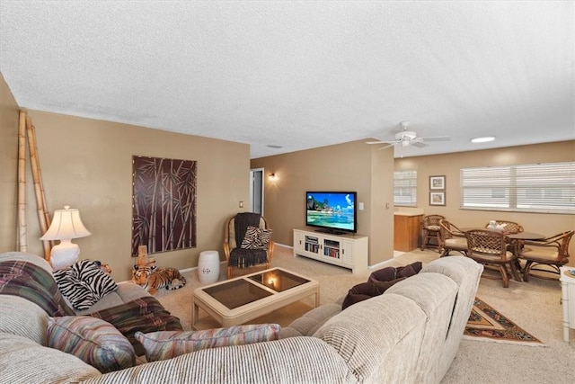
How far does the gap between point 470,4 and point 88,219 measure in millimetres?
4349

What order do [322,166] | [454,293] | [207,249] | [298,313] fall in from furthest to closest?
[322,166], [207,249], [298,313], [454,293]

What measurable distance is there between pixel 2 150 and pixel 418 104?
4.08 m

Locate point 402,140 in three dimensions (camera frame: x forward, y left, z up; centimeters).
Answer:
(336, -160, 71)

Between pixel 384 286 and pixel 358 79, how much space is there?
1.68 m

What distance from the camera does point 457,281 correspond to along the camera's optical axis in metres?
1.51

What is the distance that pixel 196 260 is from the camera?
4137mm

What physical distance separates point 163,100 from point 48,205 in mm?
2032

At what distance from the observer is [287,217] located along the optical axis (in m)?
5.87

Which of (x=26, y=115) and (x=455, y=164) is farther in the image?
(x=455, y=164)

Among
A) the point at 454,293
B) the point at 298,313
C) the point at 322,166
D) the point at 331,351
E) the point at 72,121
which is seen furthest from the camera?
the point at 322,166

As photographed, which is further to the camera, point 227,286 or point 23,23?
point 227,286

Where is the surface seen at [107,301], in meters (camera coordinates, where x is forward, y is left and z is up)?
(2.06, 1.53, -0.93)

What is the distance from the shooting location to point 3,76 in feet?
6.84

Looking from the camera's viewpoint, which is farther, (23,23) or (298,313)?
(298,313)

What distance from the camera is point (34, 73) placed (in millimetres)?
2055

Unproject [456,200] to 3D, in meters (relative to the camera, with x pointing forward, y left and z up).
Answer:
(5.62, -3.94, -0.19)

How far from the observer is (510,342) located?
2.22 meters

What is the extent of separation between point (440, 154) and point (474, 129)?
2.41 meters

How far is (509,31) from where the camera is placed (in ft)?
4.90

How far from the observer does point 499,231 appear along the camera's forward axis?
3570 mm

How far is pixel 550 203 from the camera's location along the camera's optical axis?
453 cm

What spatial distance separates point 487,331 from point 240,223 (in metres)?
3.50
